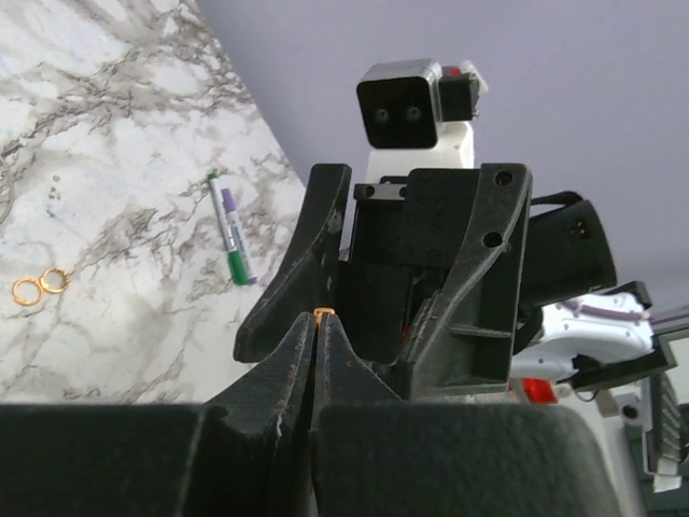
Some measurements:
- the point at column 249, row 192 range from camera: 63 cm
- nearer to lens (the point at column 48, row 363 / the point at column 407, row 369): the point at column 407, row 369
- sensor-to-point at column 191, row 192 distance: 54 cm
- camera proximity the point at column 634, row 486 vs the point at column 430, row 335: the point at column 430, row 335
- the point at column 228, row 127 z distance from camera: 64 cm
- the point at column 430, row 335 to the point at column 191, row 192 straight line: 44 cm
